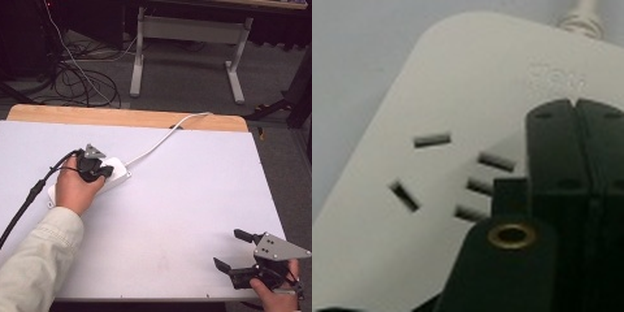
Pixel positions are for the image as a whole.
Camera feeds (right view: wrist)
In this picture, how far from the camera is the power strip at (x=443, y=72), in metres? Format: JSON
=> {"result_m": 0.126}
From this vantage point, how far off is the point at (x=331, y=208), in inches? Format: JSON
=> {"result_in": 4.4}
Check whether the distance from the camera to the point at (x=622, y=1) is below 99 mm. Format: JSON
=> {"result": false}
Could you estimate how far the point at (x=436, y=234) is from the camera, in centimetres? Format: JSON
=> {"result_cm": 10.7}
